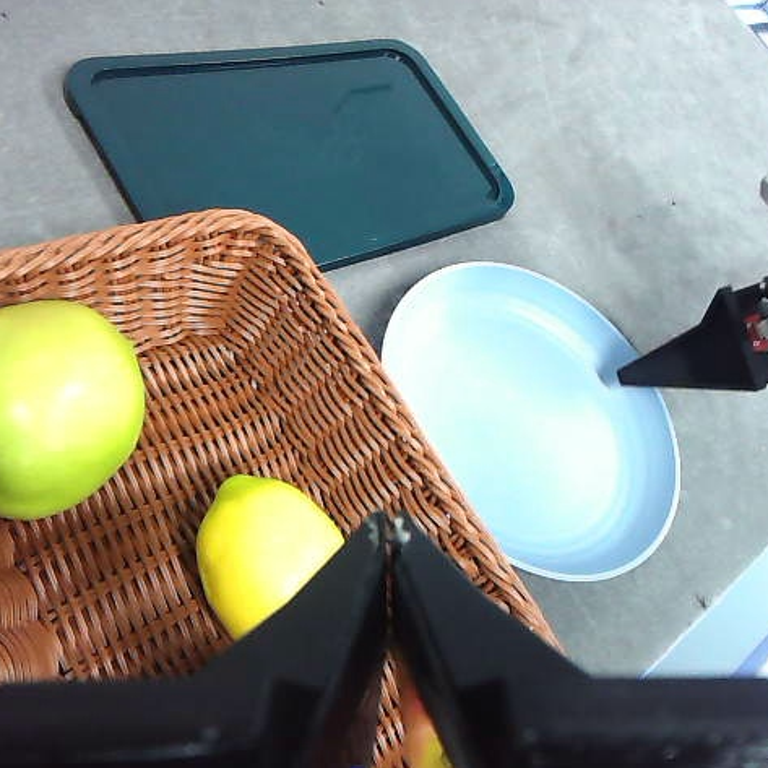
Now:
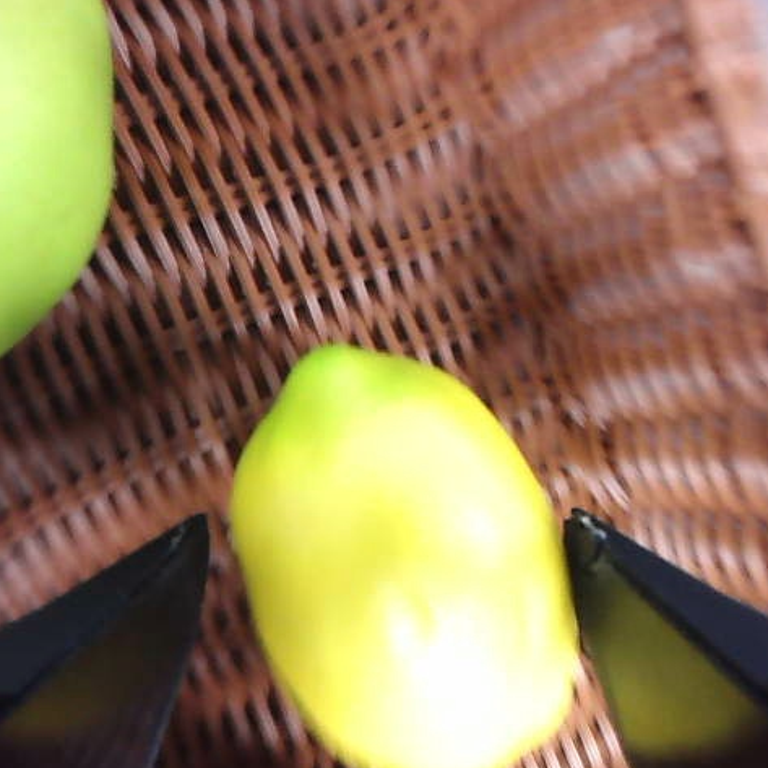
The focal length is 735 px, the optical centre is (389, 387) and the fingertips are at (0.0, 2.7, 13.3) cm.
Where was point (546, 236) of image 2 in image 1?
[316, 450]
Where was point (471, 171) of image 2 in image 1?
[279, 429]
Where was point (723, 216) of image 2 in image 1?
[376, 417]
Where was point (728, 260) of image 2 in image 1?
[383, 433]
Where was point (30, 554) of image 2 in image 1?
[79, 621]
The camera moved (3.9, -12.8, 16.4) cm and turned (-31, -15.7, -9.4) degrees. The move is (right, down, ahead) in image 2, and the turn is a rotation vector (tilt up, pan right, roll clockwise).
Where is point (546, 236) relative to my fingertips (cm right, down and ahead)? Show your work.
Match in image 1: (316, 450)
Lens distortion: small
Without the rotation = (316, 450) rotated by (31, 15.7, 9.4) degrees = (553, 28)
Parallax in y = 28 - 236 = -208 px
Pixels from centre = 28 - 387 = -359 px
Depth = (focal length × move down - pixels from centre × move ahead) / parallax = (735 × (-12.8) - (-359) × 16.4) / (-208) = (-9408 - (-5887.6)) / (-208) = -3520.4 / (-208) = 16.9 cm
Right of the camera = (x - centre x) × depth / focal length = (546 - 389) × 16.9 / 735 = 3.6 cm
Down from the camera = (y - centre y) × depth / focal length = (236 - 387) × 16.9 / 735 = -3.5 cm
Offset = (right, down, depth) - fingertips = (3.6, -3.5, 16.9) - (0.0, 2.7, 13.3) = (3.6, -6.2, 3.6) cm
Would closing now pinch that exact spot? no
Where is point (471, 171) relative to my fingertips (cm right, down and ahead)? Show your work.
Match in image 1: (279, 429)
Lens distortion: small
Without the rotation = (279, 429) rotated by (31, 15.7, 9.4) degrees = (516, -4)
Parallax in y = -4 - 171 = -175 px
Pixels from centre = -4 - 387 = -391 px
Depth = (focal length × move down - pixels from centre × move ahead) / parallax = (735 × (-12.8) - (-391) × 16.4) / (-175) = (-9408 - (-6412.4)) / (-175) = -2995.6 / (-175) = 17.1 cm
Right of the camera = (x - centre x) × depth / focal length = (471 - 389) × 17.1 / 735 = 1.9 cm
Down from the camera = (y - centre y) × depth / focal length = (171 - 387) × 17.1 / 735 = -5.0 cm
Offset = (right, down, depth) - fingertips = (1.9, -5.0, 17.1) - (0.0, 2.7, 13.3) = (1.9, -7.7, 3.8) cm
Would closing now pinch that exact spot? no
